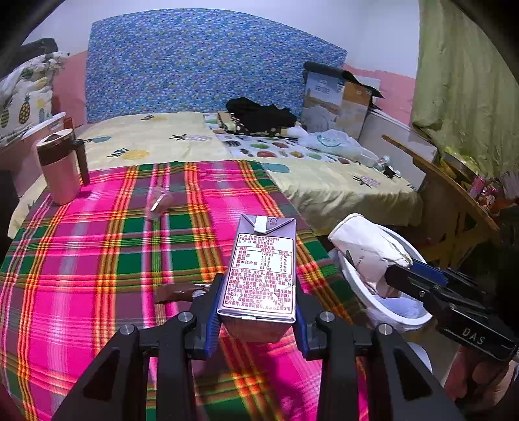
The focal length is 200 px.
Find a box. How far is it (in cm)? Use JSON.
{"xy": [337, 100], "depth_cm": 99.3}
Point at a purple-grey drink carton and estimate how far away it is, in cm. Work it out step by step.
Position in the image: (262, 259)
Endpoints: (224, 275), (295, 282)
Size in the image = sqrt((295 - 224)**2 + (282 - 275)**2) = 71 px
Physical size ~ 3.5 cm
Distance from the camera = focal length * physical size / size in the image = 200 * 3.5 / 71 = 9.9 cm
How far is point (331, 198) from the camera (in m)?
0.682
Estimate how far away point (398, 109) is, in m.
0.933
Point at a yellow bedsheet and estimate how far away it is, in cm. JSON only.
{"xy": [324, 185], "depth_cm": 68.7}
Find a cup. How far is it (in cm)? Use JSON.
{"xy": [367, 248], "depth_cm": 15.7}
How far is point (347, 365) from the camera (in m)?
0.049
